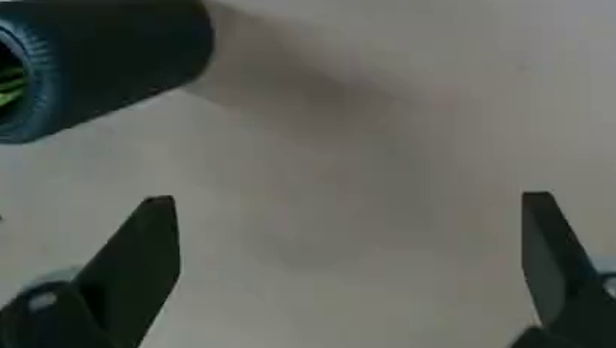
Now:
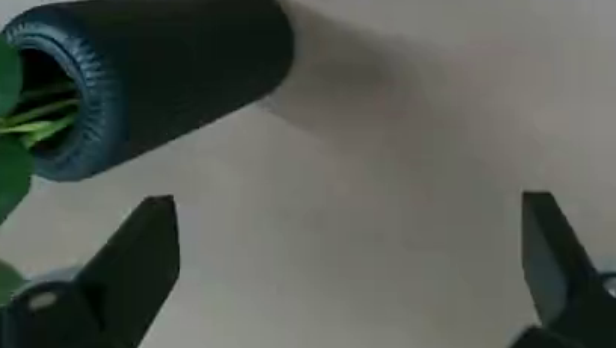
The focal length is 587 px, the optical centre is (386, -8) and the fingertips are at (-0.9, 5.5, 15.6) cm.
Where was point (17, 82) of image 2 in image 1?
out of view
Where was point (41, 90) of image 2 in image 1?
out of view
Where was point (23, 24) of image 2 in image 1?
out of view
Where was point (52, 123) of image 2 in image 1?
[5, 95]
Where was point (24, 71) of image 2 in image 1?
out of view
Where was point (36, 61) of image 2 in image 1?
out of view
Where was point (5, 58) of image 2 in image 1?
out of view
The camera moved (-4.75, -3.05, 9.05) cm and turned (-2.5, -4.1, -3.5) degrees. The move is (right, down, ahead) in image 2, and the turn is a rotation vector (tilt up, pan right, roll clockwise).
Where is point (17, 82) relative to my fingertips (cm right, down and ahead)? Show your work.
In image 1: out of view, so can't triangulate
Depth: about 27.5 cm
Right of the camera: about -17.5 cm
Down from the camera: about 4.3 cm
Offset = (right, down, depth) - fingertips = (-17.5, 4.3, 27.5) - (-0.9, 5.5, 15.6) = (-16.6, -1.2, 11.9) cm
Between the fingers? no
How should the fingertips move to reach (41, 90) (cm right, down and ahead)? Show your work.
In image 1: out of view, so can't triangulate
Depth: about 29.5 cm
Right of the camera: about -17.6 cm
Down from the camera: about 5.0 cm
Offset = (right, down, depth) - fingertips = (-17.6, 5.0, 29.5) - (-0.9, 5.5, 15.6) = (-16.7, -0.5, 13.9) cm
Between the fingers? no
